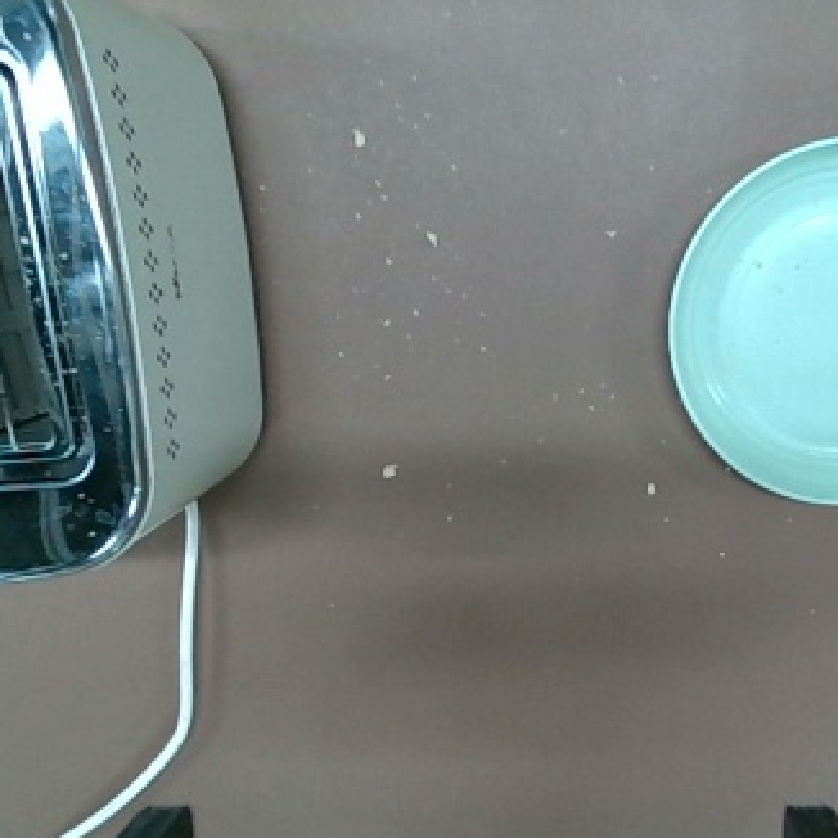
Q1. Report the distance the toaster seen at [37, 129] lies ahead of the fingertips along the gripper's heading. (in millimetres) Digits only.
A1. 214

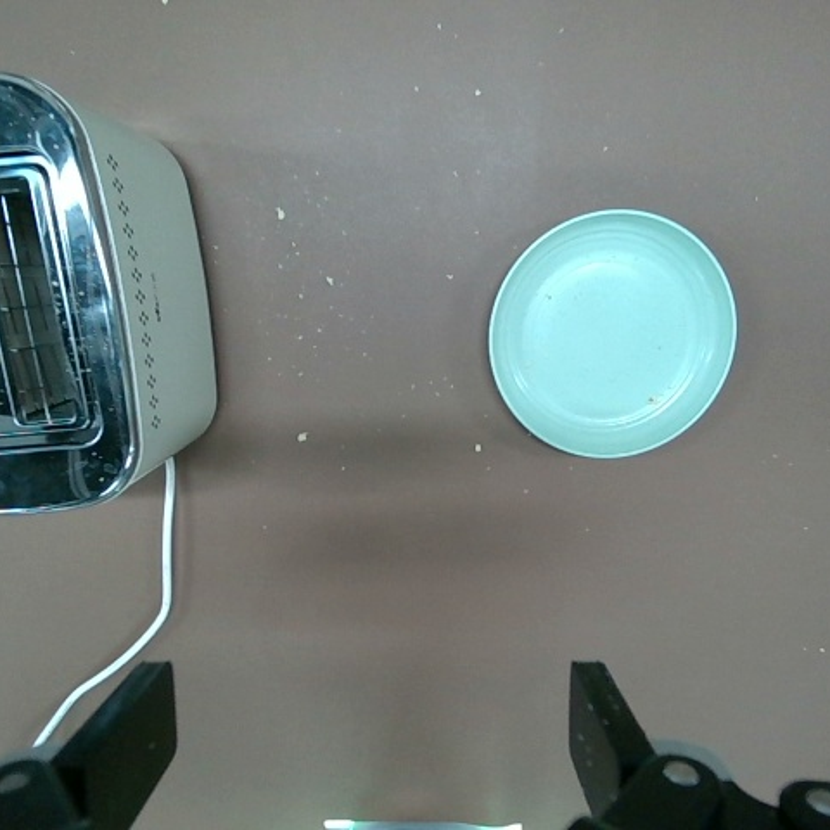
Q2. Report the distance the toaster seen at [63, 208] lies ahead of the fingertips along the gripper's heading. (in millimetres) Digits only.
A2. 216

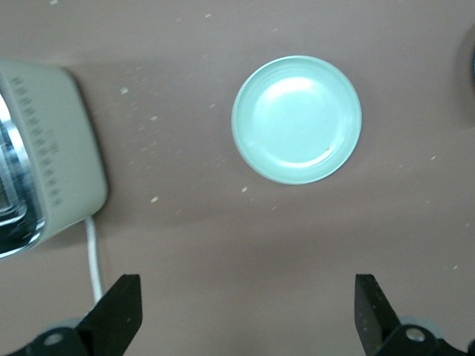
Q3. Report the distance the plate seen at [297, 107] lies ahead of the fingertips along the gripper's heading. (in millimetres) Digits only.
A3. 424

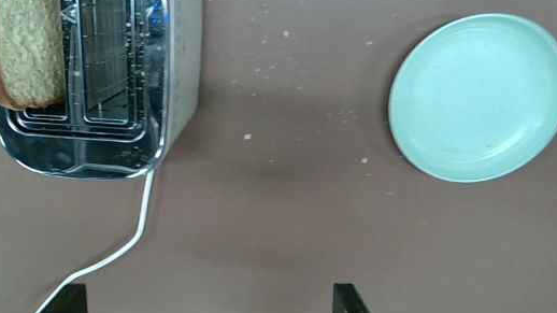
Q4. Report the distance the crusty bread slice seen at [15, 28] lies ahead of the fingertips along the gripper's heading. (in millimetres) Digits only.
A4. 148

